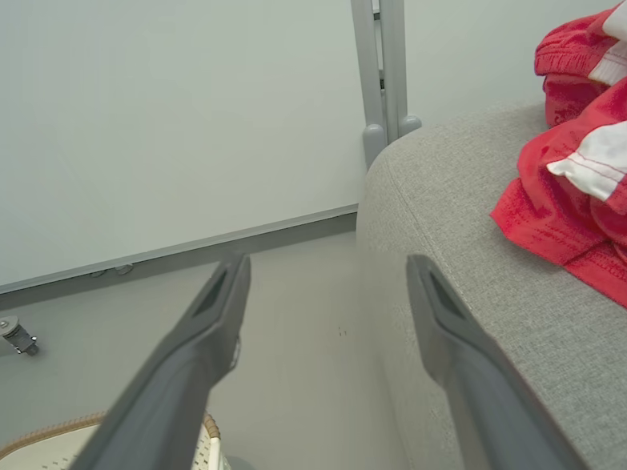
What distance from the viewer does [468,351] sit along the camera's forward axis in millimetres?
77

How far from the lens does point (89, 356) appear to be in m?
0.713

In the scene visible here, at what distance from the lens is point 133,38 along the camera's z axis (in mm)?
574

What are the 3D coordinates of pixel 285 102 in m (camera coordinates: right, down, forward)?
(-0.047, -0.224, 0.657)

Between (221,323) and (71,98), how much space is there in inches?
26.93

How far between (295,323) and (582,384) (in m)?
0.524

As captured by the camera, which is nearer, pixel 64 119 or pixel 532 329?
pixel 532 329

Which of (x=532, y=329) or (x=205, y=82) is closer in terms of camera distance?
(x=532, y=329)

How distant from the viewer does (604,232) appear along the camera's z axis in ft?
0.702

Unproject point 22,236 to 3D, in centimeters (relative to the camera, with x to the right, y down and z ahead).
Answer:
(-56.3, 0.3, 74.5)

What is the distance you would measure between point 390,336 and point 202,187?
512mm

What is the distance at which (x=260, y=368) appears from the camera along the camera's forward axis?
61.7 centimetres

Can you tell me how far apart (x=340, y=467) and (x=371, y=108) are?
1.801 feet

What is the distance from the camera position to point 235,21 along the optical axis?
0.578 metres

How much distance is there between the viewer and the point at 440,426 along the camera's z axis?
23.7 centimetres

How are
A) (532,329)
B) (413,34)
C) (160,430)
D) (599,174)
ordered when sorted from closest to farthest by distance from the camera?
(160,430) → (599,174) → (532,329) → (413,34)

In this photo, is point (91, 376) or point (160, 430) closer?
point (160, 430)

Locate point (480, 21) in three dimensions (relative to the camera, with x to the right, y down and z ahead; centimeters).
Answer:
(26.6, -34.1, 61.5)

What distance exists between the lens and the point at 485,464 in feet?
0.199

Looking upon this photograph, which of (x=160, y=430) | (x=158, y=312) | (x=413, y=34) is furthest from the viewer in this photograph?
(x=158, y=312)

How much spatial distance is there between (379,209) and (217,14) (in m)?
0.410

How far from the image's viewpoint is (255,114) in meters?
0.663

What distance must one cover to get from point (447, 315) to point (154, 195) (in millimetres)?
726
